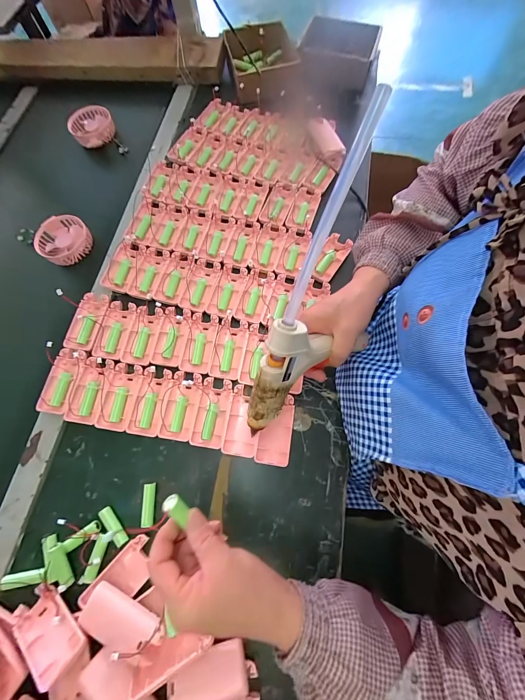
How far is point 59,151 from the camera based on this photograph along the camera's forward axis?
0.851 metres

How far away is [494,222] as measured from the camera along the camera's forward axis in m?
0.209

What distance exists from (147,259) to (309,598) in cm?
49.8

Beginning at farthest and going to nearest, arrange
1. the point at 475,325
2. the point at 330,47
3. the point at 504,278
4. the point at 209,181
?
the point at 330,47
the point at 209,181
the point at 475,325
the point at 504,278

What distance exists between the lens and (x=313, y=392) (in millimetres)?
418

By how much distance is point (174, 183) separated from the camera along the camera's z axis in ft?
1.740

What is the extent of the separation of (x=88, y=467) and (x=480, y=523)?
1.431 feet

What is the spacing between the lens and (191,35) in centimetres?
60.2

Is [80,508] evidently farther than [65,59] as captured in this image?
No

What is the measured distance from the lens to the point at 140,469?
1.277ft

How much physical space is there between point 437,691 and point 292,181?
2.153 feet

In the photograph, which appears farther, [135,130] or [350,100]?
[135,130]

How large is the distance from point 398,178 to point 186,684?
0.940 m

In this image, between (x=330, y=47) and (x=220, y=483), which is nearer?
(x=220, y=483)

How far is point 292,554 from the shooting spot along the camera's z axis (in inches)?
13.83

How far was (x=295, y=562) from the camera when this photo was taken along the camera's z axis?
34.8 centimetres

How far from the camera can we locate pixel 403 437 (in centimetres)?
25.5

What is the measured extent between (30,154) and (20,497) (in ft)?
3.142

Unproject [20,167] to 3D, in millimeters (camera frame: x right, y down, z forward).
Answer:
(-721, -544, 856)

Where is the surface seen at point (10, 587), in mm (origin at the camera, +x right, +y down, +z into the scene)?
(-297, 279, 337)

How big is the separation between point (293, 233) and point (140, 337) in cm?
30.7

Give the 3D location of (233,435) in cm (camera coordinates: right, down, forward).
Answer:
(-3.9, 11.6, 39.1)

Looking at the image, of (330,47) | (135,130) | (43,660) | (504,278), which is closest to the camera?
(504,278)
